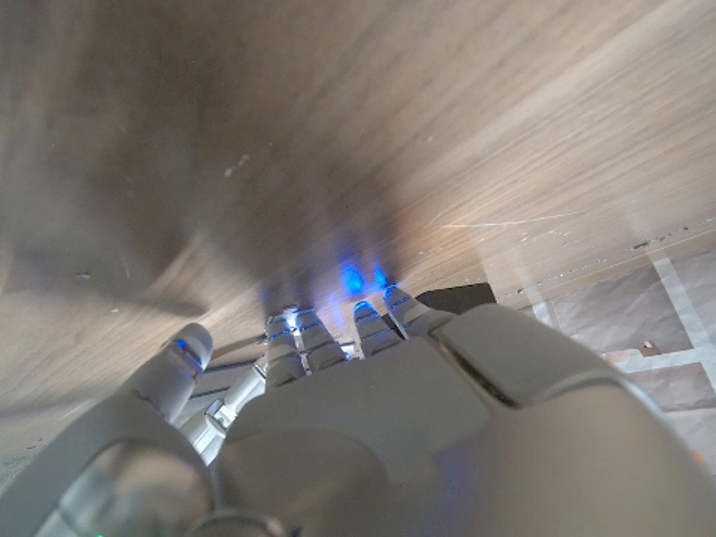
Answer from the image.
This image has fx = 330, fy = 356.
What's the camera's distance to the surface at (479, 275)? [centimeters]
26.8 centimeters.
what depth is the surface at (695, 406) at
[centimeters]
50.6 centimeters.
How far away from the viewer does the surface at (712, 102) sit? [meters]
0.118 meters.
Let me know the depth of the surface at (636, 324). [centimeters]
55.4 centimeters.
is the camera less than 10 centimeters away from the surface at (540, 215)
No.
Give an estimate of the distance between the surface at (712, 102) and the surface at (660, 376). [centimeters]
56.2 centimeters.
